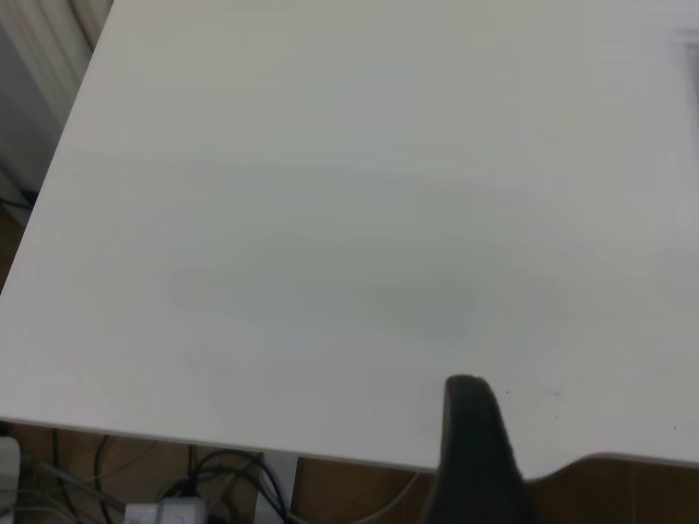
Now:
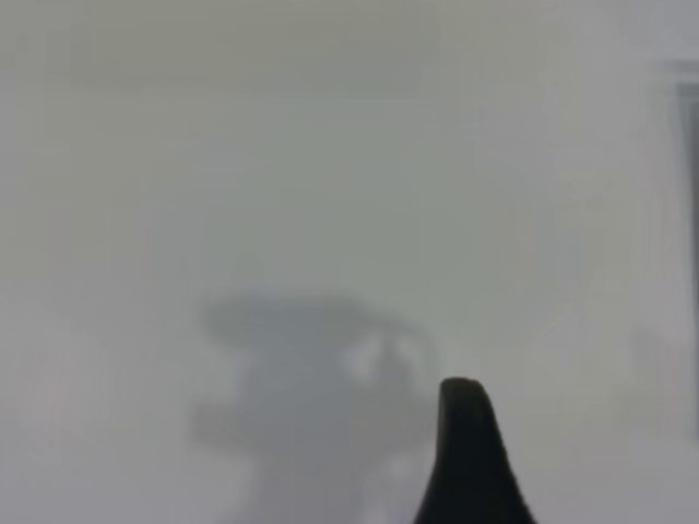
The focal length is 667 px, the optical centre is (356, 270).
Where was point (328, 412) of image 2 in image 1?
[401, 213]
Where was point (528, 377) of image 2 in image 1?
[564, 204]
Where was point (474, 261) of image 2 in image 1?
[523, 125]
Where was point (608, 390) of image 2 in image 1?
[631, 219]
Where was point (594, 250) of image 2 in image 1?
[619, 126]
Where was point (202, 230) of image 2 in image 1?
[318, 90]
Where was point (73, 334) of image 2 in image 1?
[215, 144]
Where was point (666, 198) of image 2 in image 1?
[676, 98]
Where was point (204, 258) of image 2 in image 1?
[317, 107]
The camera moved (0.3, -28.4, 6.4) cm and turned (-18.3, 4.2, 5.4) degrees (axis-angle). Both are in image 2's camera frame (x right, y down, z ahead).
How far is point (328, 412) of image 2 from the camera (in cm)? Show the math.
Match in image 1: (401, 213)
Lens distortion: small
With the camera's turn undone = (401, 213) rotated by (18.3, -4.2, -5.4) degrees = (337, -17)
Shift in y = -17 - 412 = -429 px
Pixels from centre = -17 - 270 = -287 px
Depth = (focal length * move down - pixels from centre * move ahead) / shift = (667 * (-28.4) - (-287) * 6.4) / (-429) = (-18942.8 - (-1836.8)) / (-429) = -17106 / (-429) = 39.9 cm
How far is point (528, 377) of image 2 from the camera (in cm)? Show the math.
Match in image 1: (564, 204)
Lens distortion: small
With the camera's turn undone = (564, 204) rotated by (18.3, -4.2, -5.4) degrees = (510, -41)
Shift in y = -41 - 377 = -418 px
Pixels from centre = -41 - 270 = -311 px
Depth = (focal length * move down - pixels from centre * move ahead) / shift = (667 * (-28.4) - (-311) * 6.4) / (-418) = (-18942.8 - (-1990.4)) / (-418) = -16952.4 / (-418) = 40.6 cm
